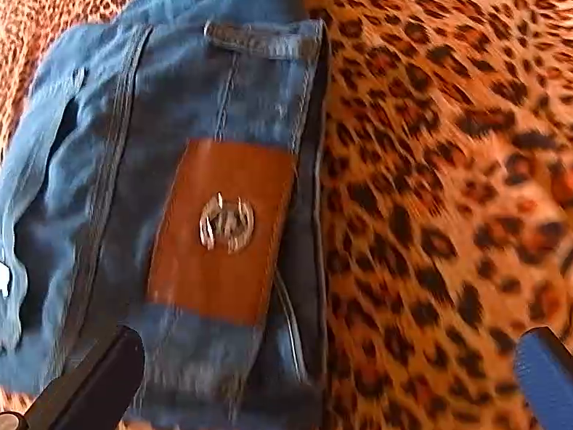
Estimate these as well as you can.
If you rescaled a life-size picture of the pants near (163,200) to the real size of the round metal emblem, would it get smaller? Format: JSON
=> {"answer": "yes"}
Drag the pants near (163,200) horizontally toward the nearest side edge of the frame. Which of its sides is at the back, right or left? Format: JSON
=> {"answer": "right"}
